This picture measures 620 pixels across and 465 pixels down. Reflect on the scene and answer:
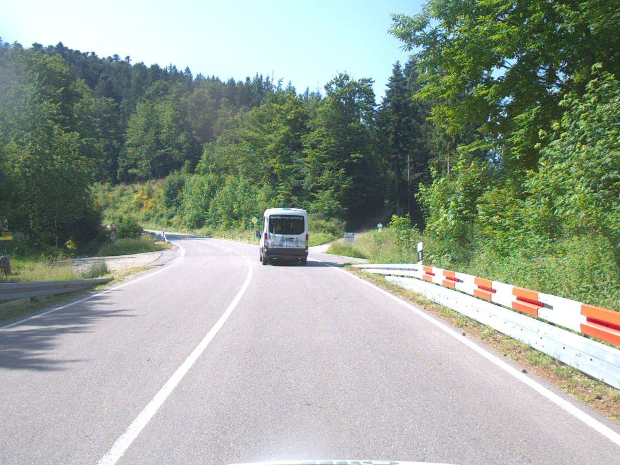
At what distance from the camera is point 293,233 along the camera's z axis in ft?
88.7

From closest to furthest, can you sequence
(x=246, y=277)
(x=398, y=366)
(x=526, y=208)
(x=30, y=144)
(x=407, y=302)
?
1. (x=398, y=366)
2. (x=407, y=302)
3. (x=526, y=208)
4. (x=246, y=277)
5. (x=30, y=144)

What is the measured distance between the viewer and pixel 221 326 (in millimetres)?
10068

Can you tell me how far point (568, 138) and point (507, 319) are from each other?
23.9 feet

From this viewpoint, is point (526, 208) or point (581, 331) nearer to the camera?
point (581, 331)

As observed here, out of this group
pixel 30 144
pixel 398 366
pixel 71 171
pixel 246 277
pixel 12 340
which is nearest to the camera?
pixel 398 366

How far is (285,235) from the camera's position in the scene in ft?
88.4

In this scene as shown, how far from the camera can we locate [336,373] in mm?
6809

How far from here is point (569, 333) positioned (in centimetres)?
728

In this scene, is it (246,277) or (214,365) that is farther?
(246,277)

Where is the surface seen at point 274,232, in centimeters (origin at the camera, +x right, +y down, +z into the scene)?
(-150, 1, 2687)

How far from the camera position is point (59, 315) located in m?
11.8

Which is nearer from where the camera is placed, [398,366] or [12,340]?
[398,366]

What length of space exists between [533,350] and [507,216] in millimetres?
8979

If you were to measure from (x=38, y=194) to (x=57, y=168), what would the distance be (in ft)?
14.0

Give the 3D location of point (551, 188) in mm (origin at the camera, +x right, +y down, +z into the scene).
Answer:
(5060, -877, 13020)

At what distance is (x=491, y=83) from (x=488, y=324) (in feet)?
34.7

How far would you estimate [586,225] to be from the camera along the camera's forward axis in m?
11.8

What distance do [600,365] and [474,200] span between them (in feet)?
44.1

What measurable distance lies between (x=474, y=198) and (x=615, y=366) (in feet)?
44.8

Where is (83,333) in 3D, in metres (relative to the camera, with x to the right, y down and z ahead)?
(-3.51, 1.49, 9.74)

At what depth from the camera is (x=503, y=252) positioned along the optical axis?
15.0m

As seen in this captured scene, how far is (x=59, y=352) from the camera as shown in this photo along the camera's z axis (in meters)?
8.24
